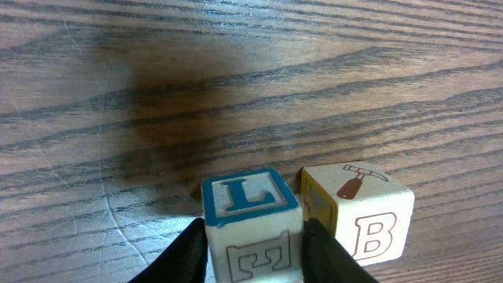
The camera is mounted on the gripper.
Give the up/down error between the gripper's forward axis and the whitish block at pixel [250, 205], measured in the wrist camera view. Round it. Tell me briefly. The whitish block at pixel [250, 205] is 2cm up.
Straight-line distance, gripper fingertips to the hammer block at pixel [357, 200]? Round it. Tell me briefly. 4cm away.
